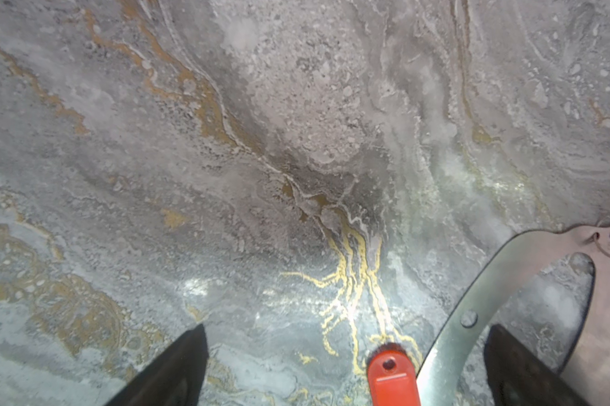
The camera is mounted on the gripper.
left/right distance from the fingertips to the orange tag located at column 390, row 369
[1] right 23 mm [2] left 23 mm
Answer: [1]
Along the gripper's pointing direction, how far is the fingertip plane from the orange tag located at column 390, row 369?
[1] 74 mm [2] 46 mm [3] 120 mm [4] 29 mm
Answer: [4]
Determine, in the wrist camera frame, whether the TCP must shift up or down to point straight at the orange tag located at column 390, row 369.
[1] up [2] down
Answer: [2]
